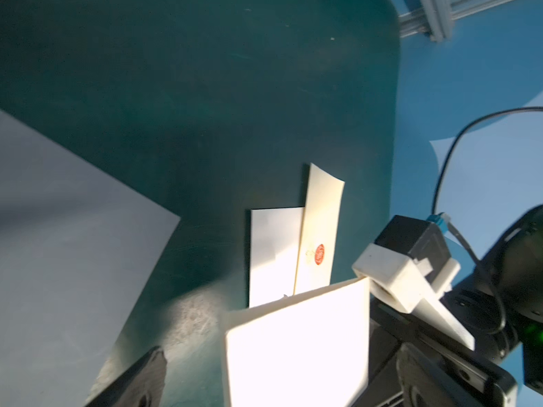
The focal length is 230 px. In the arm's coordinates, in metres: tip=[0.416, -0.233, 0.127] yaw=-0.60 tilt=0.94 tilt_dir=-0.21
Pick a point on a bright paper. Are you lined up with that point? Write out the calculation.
Bright paper: pixel (295, 351)
Where the gripper would land if lowered straight down: (259, 333)
Error right in the picture ≈ 0.019 m
Error up in the picture ≈ -0.016 m
Picture right, in the arm's axes = (cos(yaw), sin(yaw)) = (cos(-0.60), sin(-0.60)) = (0.825, -0.565)
Picture up, in the arm's axes = (-sin(yaw), cos(yaw)) = (0.565, 0.825)
Move = error right * picture right + error up * picture up = 0.019 * (0.825, -0.565) + (-0.016) * (0.565, 0.825) = (0.007, -0.024) m
New position = tip + move = (0.416, -0.233) + (0.007, -0.024) = (0.423, -0.257) m
Length of the move = sqrt(0.007^2 + (-0.024)^2) = 0.025 m
Lined up (within 0.02 m)? 0.025 >= 0.02, so no
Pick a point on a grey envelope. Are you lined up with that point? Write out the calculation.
Grey envelope: pixel (45, 261)
Where the gripper would land if lowered straight down: (259, 333)
Error right in the picture ≈ -0.054 m
Error up in the picture ≈ 0.025 m
Picture right, in the arm's axes = (cos(yaw), sin(yaw)) = (cos(-0.60), sin(-0.60)) = (0.825, -0.565)
Picture up, in the arm's axes = (-sin(yaw), cos(yaw)) = (0.565, 0.825)
Move = error right * picture right + error up * picture up = -0.054 * (0.825, -0.565) + 0.025 * (0.565, 0.825) = (-0.030, 0.051) m
New position = tip + move = (0.416, -0.233) + (-0.030, 0.051) = (0.386, -0.182) m
Length of the move = sqrt((-0.030)^2 + 0.051^2) = 0.059 m
Lined up (within 0.02 m)? 0.059 >= 0.02, so no
